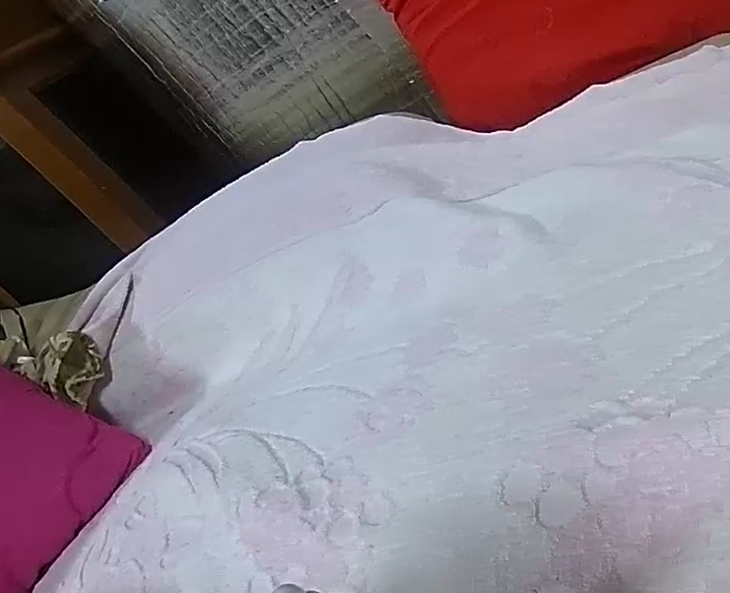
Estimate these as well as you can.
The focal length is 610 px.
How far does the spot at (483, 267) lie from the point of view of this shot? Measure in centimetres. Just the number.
37.5
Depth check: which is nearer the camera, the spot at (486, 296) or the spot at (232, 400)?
spot at (486, 296)
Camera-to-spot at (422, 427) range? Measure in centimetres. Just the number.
29.6
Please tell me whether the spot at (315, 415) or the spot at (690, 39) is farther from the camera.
spot at (690, 39)
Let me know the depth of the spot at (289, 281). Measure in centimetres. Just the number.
51.8
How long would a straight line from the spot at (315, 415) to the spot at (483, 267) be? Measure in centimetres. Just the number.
13.9
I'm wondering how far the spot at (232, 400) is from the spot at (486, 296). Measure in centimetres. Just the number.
23.3
